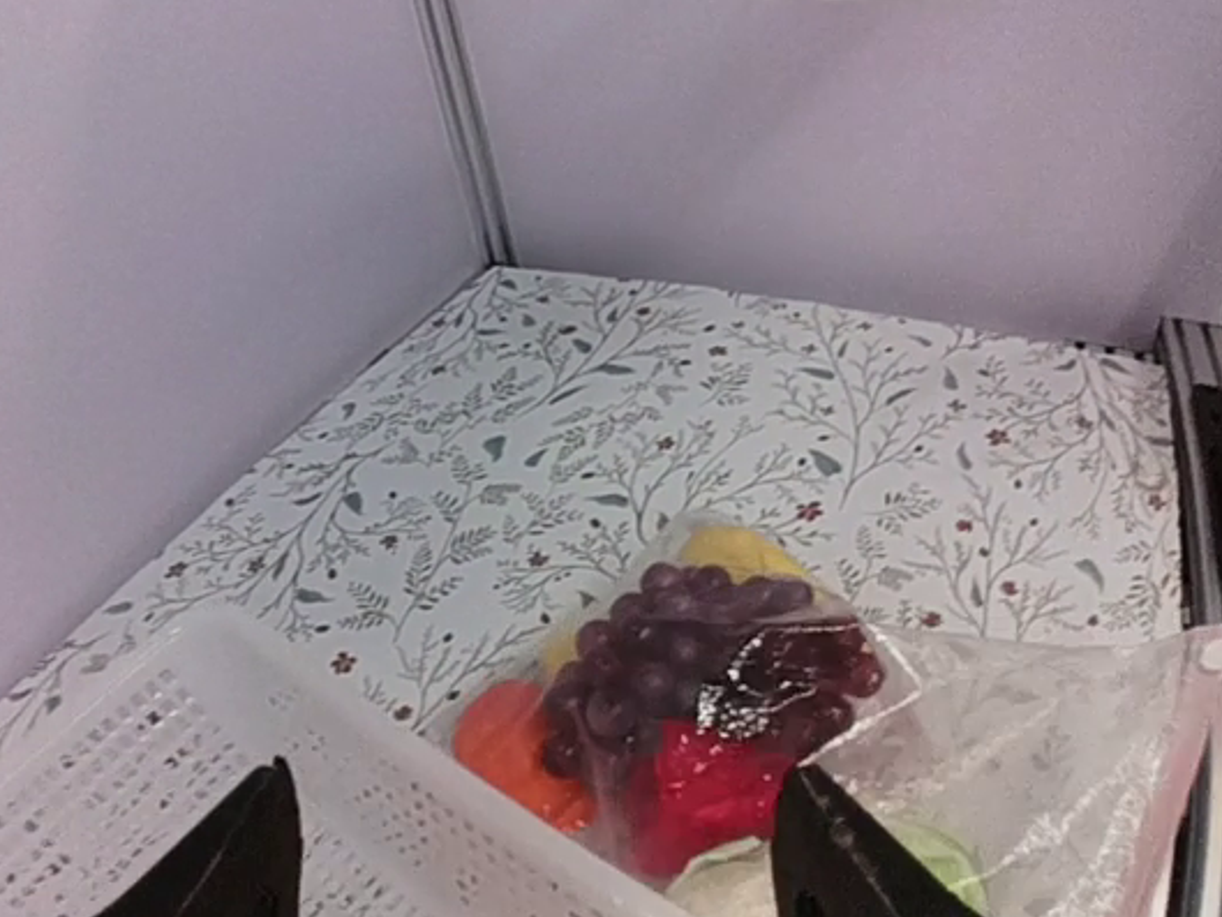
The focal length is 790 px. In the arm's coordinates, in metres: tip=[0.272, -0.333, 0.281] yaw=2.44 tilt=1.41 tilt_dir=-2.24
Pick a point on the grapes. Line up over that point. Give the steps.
Grapes: at (710, 652)
Where the gripper would land: below the image
Offset right in the image ~ 0.041 m
Offset up in the image ~ 0.154 m
Image right, in the arm's axes = (cos(yaw), sin(yaw)) = (cos(2.44), sin(2.44)) = (-0.764, 0.645)
Image up, in the arm's axes = (-sin(yaw), cos(yaw)) = (-0.645, -0.764)
Move = offset right * image right + offset up * image up = 0.041 * (-0.764, 0.645) + 0.154 * (-0.645, -0.764) = (-0.131, -0.091) m
Target = tip + move = (0.272, -0.333) + (-0.131, -0.091) = (0.141, -0.424) m
Length of the move = sqrt((-0.131)**2 + (-0.091)**2) = 0.160 m
Lined up before the move (within 0.02 m)? 0.160 >= 0.02, so no
